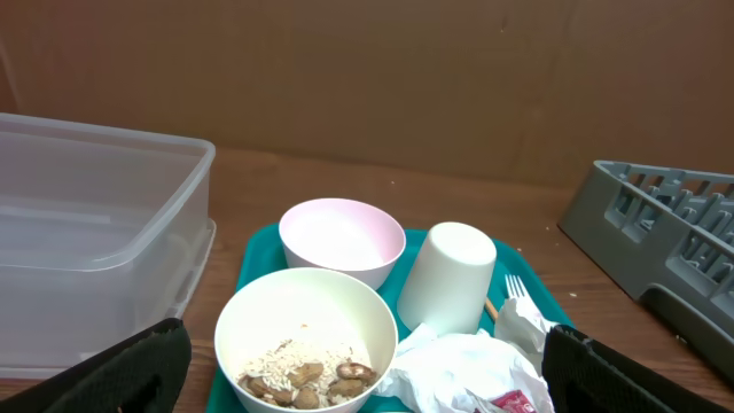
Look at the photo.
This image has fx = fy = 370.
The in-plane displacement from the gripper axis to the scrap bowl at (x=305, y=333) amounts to 4.7 cm left and 13.8 cm down.
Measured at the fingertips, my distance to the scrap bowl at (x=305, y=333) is 20.2 cm.
